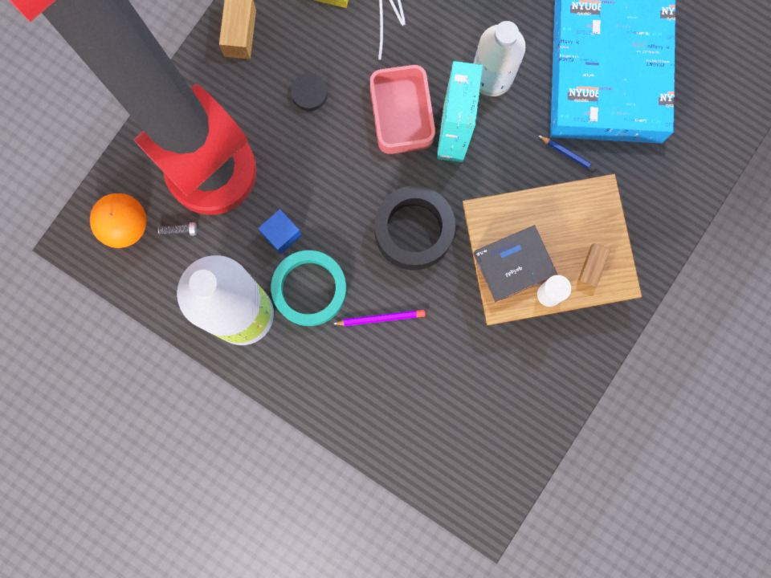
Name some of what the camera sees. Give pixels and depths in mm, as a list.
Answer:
- box (459, 111): 1210 mm

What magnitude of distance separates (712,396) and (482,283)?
3.428 ft

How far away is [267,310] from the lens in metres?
1.280

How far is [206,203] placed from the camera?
1.338 meters

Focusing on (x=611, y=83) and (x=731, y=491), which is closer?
(x=611, y=83)

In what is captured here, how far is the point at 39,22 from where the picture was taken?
2226mm

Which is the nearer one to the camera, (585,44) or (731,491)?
(585,44)

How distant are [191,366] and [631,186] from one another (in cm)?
112.3

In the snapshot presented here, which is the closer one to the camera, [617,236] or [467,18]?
[617,236]

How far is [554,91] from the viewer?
4.513 feet

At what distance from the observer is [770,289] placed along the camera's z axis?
2.158 metres

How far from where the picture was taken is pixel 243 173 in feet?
4.410

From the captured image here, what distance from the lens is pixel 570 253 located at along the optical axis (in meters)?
1.306

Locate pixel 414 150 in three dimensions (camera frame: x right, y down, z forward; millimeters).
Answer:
(42, -200, 1386)

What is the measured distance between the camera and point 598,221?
131.2 centimetres

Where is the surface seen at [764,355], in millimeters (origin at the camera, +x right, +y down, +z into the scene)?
(841, 147, 2138)

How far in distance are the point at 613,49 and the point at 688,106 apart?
14.8 centimetres

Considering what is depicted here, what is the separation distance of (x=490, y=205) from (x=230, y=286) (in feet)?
1.337
